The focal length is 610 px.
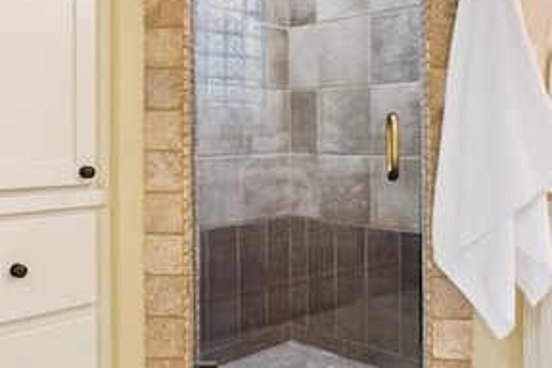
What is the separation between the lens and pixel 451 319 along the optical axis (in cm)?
159

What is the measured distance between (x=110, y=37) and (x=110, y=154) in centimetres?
31

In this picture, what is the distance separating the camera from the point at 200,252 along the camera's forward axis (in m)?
1.84

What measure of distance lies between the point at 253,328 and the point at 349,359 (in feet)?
1.29

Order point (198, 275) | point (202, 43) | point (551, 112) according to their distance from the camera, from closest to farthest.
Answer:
point (551, 112) → point (198, 275) → point (202, 43)

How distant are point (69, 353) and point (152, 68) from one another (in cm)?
76

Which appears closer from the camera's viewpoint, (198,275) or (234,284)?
(198,275)

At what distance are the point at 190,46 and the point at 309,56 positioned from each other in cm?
99

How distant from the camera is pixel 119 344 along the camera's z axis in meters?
1.67

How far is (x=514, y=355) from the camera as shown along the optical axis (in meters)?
1.61

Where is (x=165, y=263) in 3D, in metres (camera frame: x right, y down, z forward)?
(-0.29, 0.21, 1.64)

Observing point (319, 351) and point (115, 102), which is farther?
point (319, 351)

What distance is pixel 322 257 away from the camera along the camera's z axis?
257 centimetres

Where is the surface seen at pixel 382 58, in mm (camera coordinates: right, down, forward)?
(420, -496, 2354)

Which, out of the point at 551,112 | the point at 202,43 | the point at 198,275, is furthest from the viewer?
the point at 202,43

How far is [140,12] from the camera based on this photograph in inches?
63.2

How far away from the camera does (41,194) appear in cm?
152

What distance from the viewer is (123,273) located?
1653 mm

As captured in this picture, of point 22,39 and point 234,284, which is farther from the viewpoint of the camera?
point 234,284

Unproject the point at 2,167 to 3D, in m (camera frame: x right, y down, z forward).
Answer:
(-0.63, -0.04, 1.45)

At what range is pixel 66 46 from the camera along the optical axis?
5.05ft

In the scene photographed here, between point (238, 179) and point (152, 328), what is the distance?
92 cm

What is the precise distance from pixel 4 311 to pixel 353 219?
1387mm
